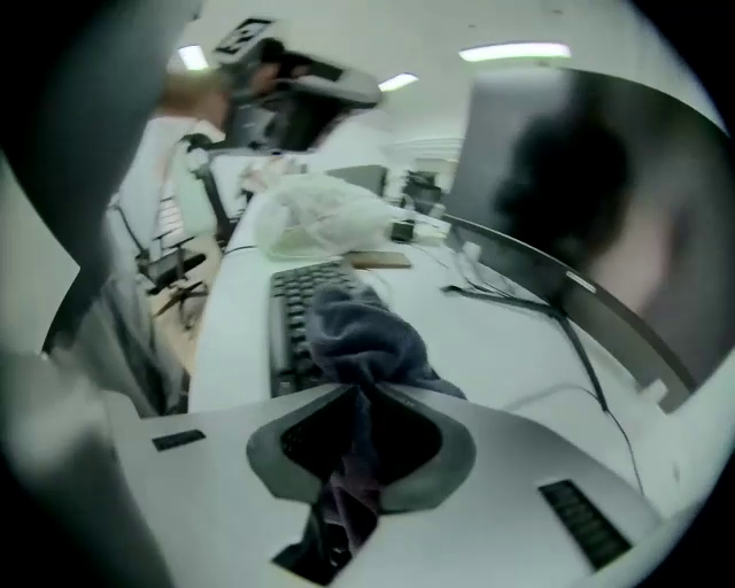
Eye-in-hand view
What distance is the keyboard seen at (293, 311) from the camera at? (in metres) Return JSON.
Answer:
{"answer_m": 0.190}
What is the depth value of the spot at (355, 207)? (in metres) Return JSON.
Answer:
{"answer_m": 0.363}
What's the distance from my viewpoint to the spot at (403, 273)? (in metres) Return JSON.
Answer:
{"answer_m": 0.344}
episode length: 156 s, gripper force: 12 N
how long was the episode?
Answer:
The episode was 156 s long.
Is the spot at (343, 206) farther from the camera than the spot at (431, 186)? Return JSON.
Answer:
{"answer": false}
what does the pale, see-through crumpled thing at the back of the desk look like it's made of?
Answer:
It looks like thin plastic.
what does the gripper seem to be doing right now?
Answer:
picking up a dark cloth
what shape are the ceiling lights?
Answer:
long, narrow rectangles
